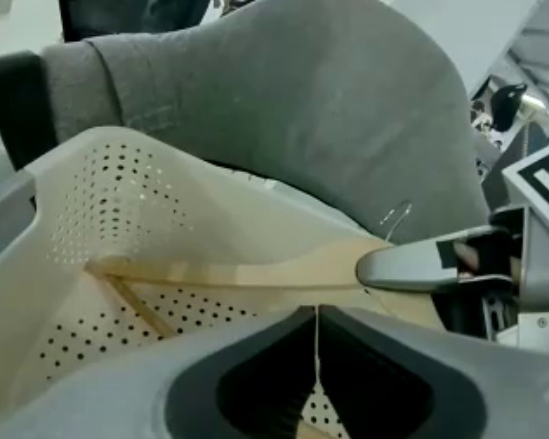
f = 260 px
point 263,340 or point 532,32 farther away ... point 532,32
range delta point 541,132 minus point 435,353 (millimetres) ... 295
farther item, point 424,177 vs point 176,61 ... point 424,177
